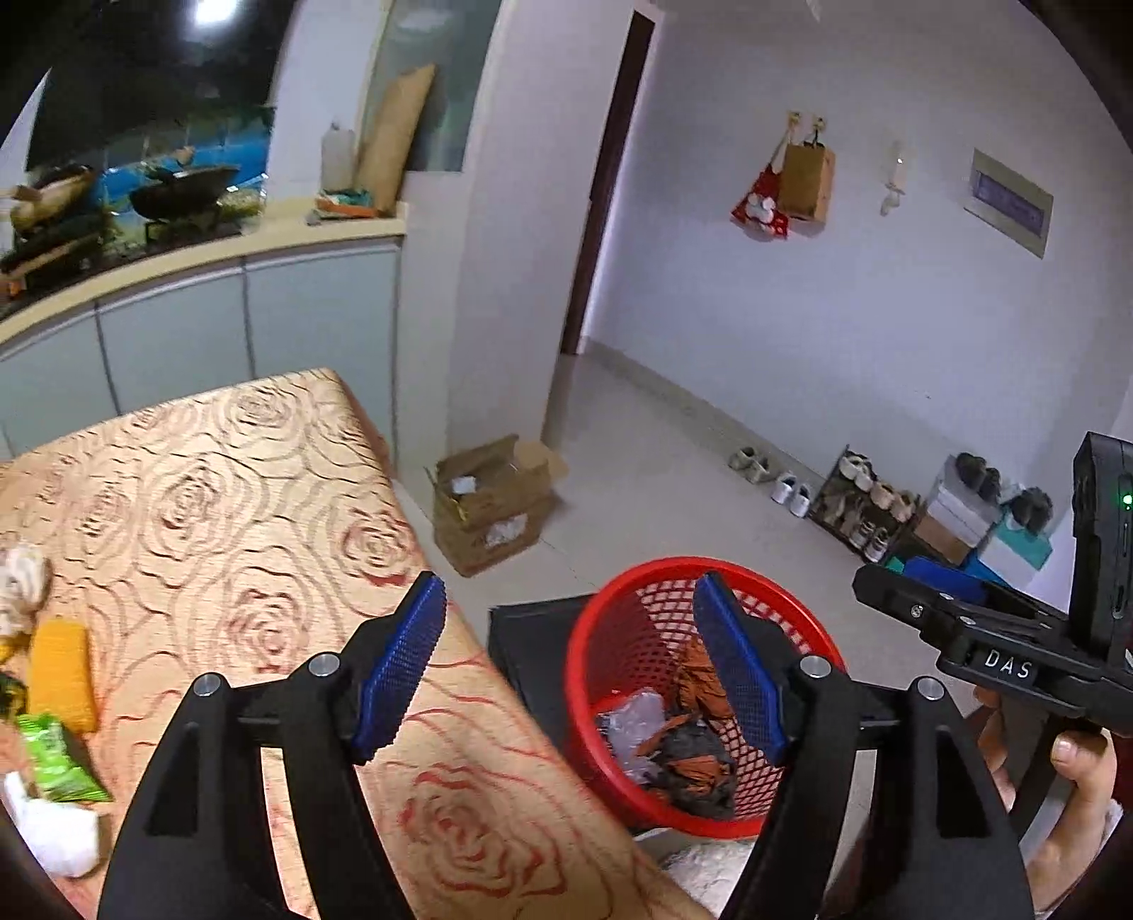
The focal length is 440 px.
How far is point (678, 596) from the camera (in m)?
0.321
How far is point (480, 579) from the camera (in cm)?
107.9
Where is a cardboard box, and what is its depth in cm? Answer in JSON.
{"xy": [486, 525], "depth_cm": 101.5}
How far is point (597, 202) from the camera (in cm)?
190.8
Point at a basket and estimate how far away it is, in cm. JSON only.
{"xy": [631, 634], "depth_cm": 32.3}
